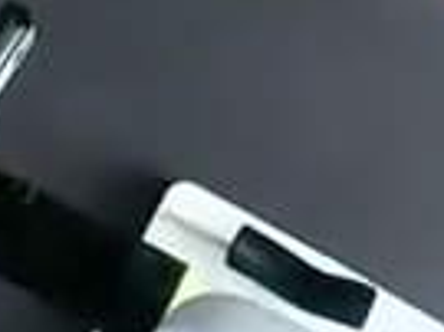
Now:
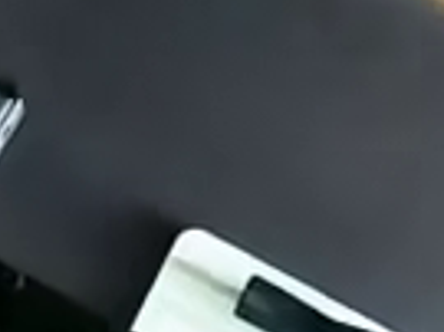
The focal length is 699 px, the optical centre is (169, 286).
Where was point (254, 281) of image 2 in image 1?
[244, 231]
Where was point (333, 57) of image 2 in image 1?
[322, 21]
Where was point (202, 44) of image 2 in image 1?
[194, 6]
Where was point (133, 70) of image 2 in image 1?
[126, 30]
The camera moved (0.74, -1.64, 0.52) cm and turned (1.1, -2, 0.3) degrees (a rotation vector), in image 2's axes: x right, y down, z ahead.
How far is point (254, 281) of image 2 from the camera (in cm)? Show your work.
Match in image 1: (244, 231)
Lens distortion: small
With the camera's turn undone = (244, 231) rotated by (-1.1, 2, -0.3) degrees = (268, 244)
Disparity in y = 244 - 281 = -37 px
Pixels from centre = 244 - 286 = -42 px
Depth = (focal length · move down - pixels from centre · move ahead) / disparity = (699 · (-1.64) - (-42) · 0.52) / (-37) = (-1146.36 - (-21.84)) / (-37) = -1124.52 / (-37) = 30.4 cm
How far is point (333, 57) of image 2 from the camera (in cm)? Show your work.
Match in image 1: (322, 21)
Lens distortion: too large to triangulate
Depth by eye ≈ 34.3 cm
